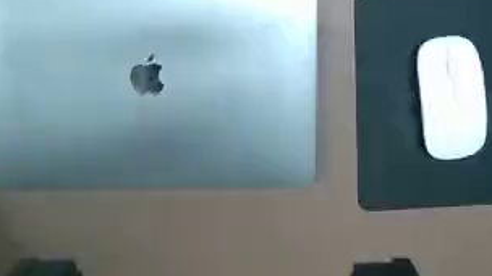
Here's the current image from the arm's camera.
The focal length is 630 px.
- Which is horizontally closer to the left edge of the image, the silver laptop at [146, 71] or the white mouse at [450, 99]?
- the silver laptop
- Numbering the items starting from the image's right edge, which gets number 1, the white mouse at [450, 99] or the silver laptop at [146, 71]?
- the white mouse
